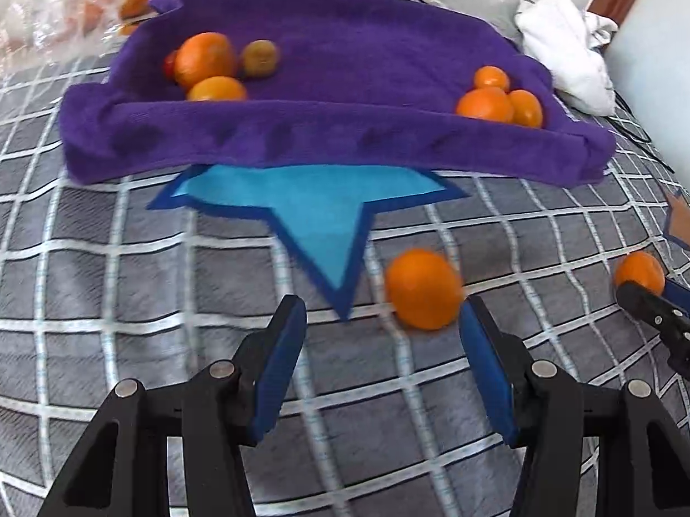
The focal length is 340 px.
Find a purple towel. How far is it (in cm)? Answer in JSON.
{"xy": [333, 70], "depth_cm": 23.9}
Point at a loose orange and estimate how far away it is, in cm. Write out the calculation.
Location: (425, 289)
Edges: (403, 252), (445, 326)
Apparent span = √((445 − 403)² + (326 − 252)²) = 85 px
True span ≈ 3.6 cm
Depth = focal length × true span / apparent span = 340 × 3.6 / 85 = 14.4 cm
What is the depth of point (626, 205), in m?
0.253
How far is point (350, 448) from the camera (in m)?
0.106
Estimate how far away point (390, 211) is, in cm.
18.2
